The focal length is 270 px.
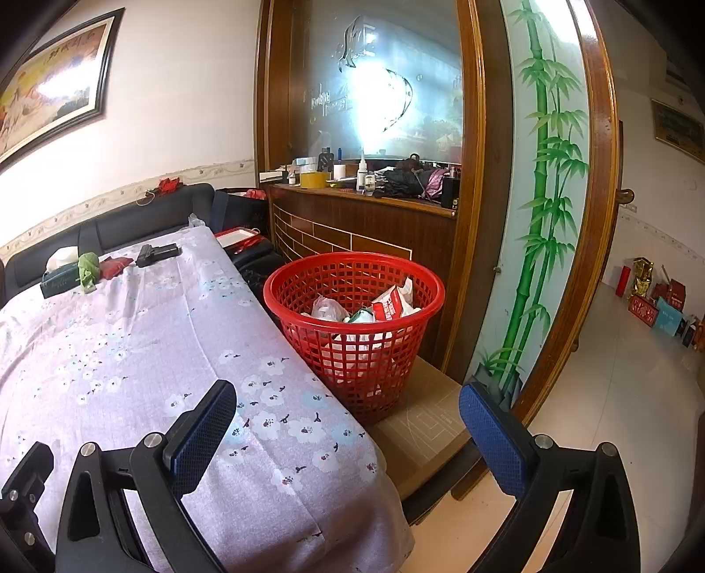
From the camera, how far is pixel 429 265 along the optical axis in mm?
602

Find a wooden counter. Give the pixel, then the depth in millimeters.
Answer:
[361, 221], 707 millimeters

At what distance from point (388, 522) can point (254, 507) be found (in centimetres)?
10.6

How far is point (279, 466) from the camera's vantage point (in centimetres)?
15.4

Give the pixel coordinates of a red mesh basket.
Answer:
[355, 326]

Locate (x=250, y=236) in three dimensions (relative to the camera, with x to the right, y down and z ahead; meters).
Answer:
(-0.493, -0.347, 1.283)

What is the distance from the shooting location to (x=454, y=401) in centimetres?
38.0

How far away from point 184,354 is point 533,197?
2.220 feet

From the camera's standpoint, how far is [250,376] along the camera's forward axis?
0.229 metres

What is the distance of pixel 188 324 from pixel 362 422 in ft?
0.864

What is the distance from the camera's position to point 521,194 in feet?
1.559

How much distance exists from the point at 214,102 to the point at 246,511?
2.169m

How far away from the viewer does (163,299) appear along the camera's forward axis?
0.363 meters

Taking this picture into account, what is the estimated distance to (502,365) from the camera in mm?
643

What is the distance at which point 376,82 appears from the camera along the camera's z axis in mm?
682

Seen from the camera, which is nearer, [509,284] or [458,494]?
[509,284]

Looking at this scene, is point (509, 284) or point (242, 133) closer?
point (509, 284)

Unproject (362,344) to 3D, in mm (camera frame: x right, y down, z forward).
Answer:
(14, 38, 253)

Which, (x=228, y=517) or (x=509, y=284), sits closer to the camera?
(x=228, y=517)
